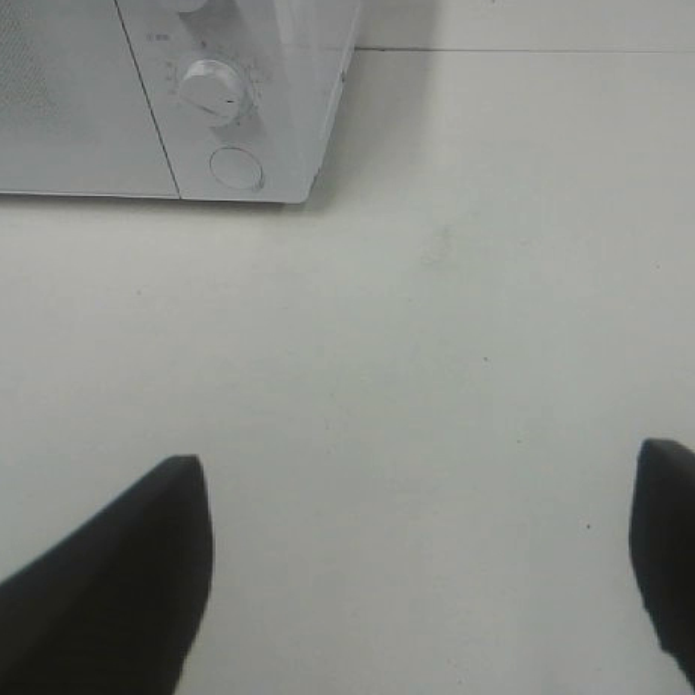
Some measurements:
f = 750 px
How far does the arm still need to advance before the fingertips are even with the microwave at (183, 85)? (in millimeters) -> 363 millimeters
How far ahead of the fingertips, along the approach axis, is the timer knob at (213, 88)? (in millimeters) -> 362 millimeters
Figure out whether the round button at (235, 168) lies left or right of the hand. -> Left
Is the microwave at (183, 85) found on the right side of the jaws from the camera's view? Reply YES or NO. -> NO
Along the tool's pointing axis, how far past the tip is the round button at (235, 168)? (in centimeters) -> 40.6 centimeters
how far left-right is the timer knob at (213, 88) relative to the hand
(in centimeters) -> 10.8 centimeters to the left
